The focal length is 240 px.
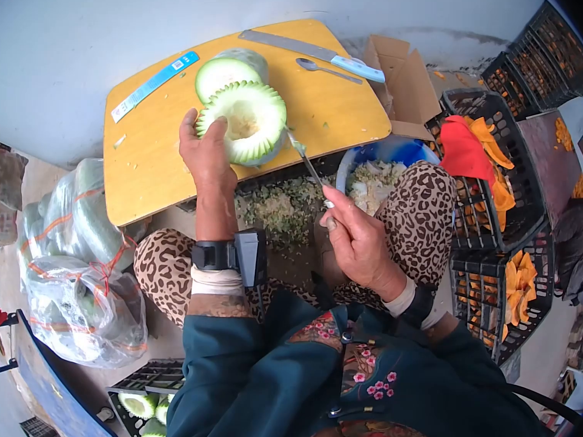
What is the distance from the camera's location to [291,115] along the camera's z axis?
41.2 centimetres

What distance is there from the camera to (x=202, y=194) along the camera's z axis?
0.27m

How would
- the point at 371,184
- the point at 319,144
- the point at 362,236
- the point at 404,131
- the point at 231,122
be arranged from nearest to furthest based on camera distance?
1. the point at 362,236
2. the point at 231,122
3. the point at 319,144
4. the point at 404,131
5. the point at 371,184

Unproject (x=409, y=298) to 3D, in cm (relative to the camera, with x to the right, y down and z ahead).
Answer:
(16.0, 10.5, 27.4)

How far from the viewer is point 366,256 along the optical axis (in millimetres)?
263

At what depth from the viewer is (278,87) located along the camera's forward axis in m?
0.42

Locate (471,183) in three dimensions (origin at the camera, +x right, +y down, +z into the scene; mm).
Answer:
(504, -101, 512)

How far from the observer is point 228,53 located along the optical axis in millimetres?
302

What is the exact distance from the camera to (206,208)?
26.9cm

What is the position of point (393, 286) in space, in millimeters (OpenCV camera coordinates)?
(132, 86, 275)

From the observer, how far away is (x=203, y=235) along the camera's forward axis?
0.895 feet

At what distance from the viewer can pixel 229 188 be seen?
0.952 ft

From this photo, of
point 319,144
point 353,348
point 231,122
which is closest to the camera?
point 353,348

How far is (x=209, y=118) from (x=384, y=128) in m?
0.32

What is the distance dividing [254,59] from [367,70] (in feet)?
0.81

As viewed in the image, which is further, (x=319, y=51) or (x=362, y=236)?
(x=319, y=51)

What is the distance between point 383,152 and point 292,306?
1.712 ft

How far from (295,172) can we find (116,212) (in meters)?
0.48

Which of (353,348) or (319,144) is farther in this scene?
(319,144)

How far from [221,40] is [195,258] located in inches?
20.49

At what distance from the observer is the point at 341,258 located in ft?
0.90

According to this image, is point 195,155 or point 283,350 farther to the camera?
point 195,155

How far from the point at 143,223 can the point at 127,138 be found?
0.981 feet
